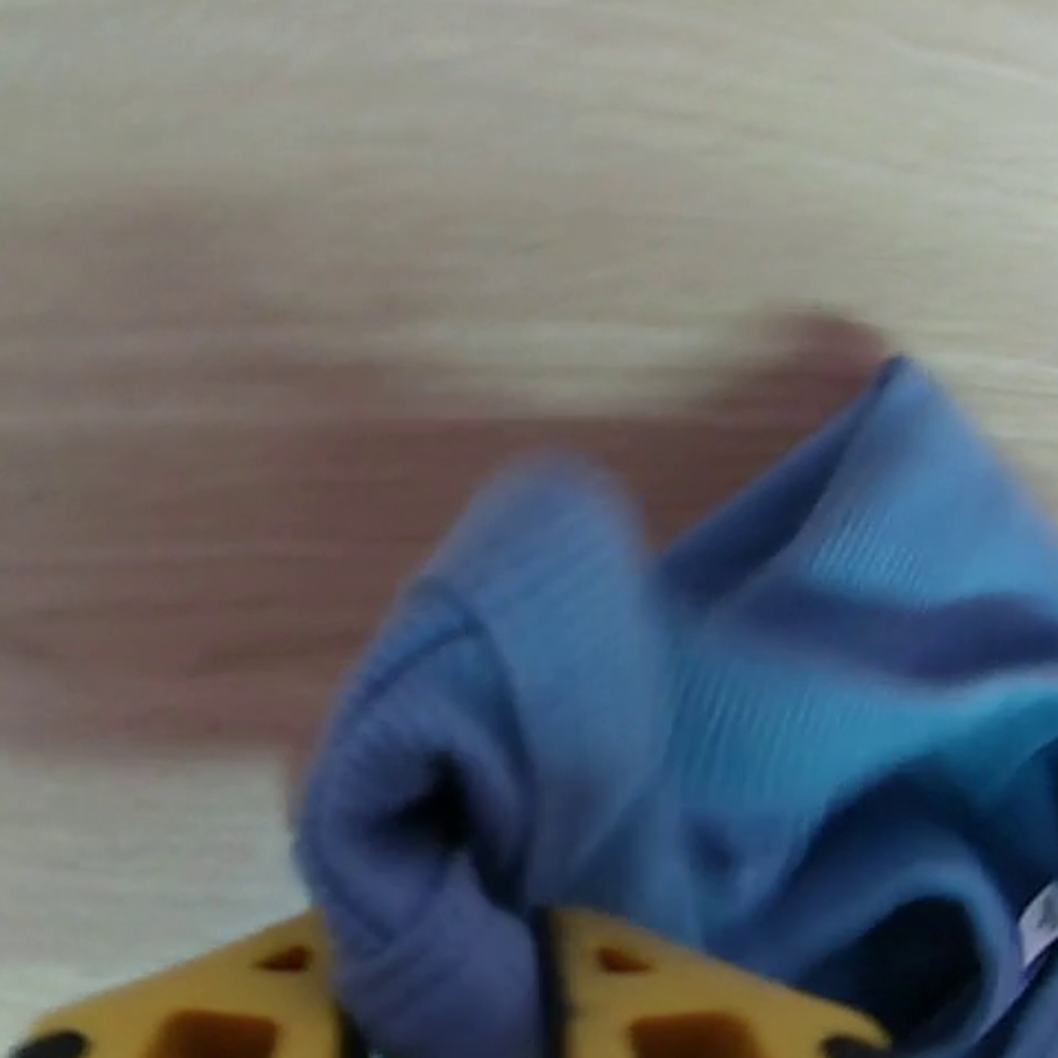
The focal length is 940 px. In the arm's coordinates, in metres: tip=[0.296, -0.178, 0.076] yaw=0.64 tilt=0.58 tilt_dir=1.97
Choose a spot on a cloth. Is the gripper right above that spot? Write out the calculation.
Cloth: pixel (847, 741)
Spot straight below the gripper: (465, 943)
Error right in the image ≈ 0.066 m
Error up in the image ≈ 0.013 m
Image right, in the arm's axes = (cos(yaw), sin(yaw)) = (cos(0.64), sin(0.64)) = (0.802, 0.597)
Image up, in the arm's axes = (-sin(yaw), cos(yaw)) = (-0.597, 0.802)
Move = error right · image right + error up · image up = 0.066 · (0.802, 0.597) + 0.013 · (-0.597, 0.802) = (0.045, 0.050) m
New position = tip + move = (0.296, -0.178) + (0.045, 0.050) = (0.341, -0.128) m
Distance to move = √(0.045² + 0.050²) = 0.067 m
Lined up (within 0.02 m)? 0.067 ≥ 0.02, so no
